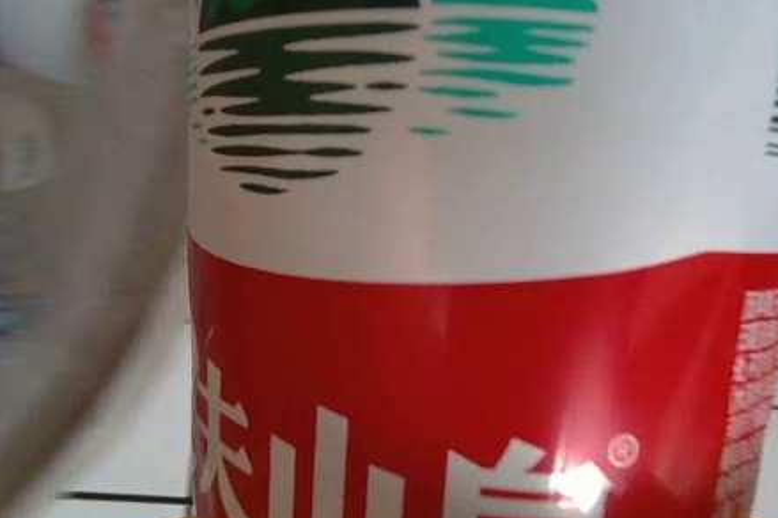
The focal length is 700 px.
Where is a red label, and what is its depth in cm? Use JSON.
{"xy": [472, 494], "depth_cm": 5.2}
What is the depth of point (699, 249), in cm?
5.5
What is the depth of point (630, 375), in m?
0.05
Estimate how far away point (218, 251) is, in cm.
6.1
